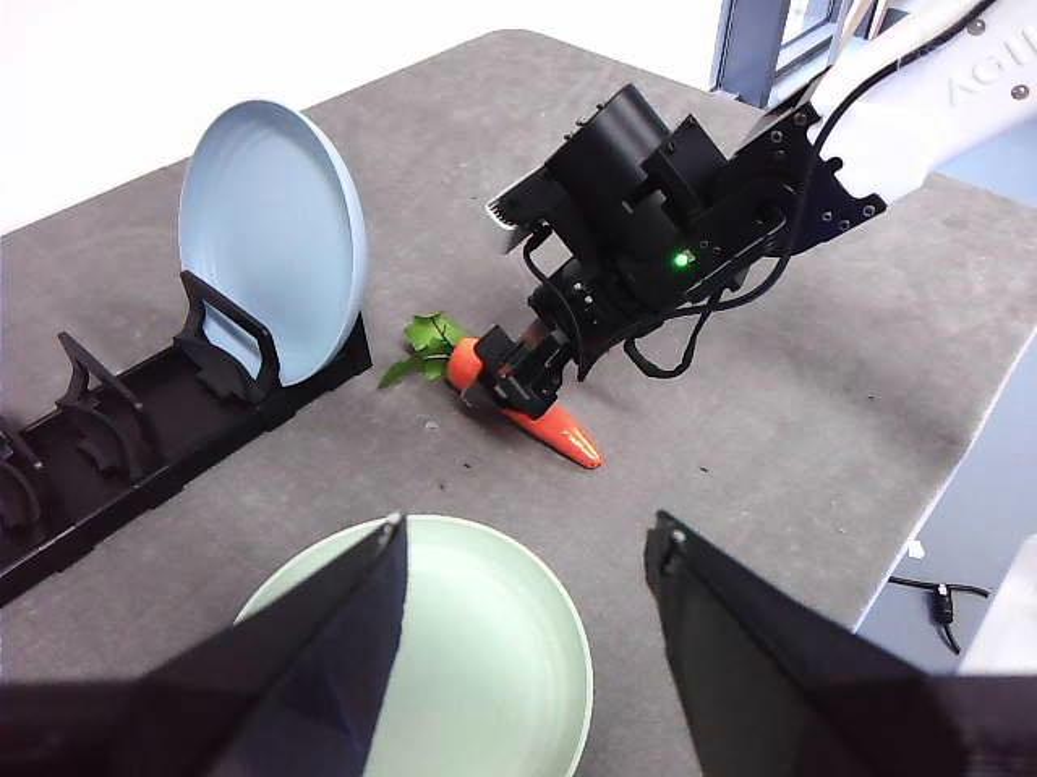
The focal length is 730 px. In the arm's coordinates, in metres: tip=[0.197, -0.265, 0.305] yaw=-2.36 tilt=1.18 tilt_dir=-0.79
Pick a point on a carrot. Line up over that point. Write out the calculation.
Carrot: at (556, 428)
Spot straight below the gripper: below the picture
Offset right in the picture ≈ 0.020 m
Offset up in the picture ≈ 0.283 m
Picture right, in the arm's axes = (cos(yaw), sin(yaw)) = (cos(-2.36), sin(-2.36)) = (-0.710, -0.704)
Picture up, in the arm's axes = (-sin(yaw), cos(yaw)) = (0.704, -0.710)
Move = offset right × picture right + offset up × picture up = 0.020 × (-0.710, -0.704) + 0.283 × (0.704, -0.710) = (0.185, -0.215) m
Goal = tip + move = (0.197, -0.265) + (0.185, -0.215) = (0.382, -0.480) m
Length of the move = √(0.185² + (-0.215)²) = 0.284 m
Lined up before moving (within 0.02 m)? 0.284 ≥ 0.02, so no
